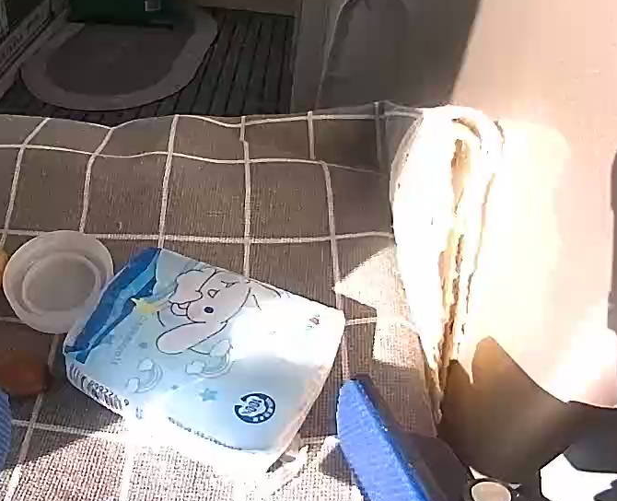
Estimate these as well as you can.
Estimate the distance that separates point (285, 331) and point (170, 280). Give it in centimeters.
Around 4.4 cm, point to point.

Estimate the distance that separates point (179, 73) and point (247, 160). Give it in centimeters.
Around 98.2 cm, point to point.

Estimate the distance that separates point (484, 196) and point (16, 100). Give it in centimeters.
Around 106.1 cm, point to point.

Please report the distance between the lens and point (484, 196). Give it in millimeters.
Its depth is about 184 mm.

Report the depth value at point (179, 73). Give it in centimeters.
I'd estimate 112.6 cm.

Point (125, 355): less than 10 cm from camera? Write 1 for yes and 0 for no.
0

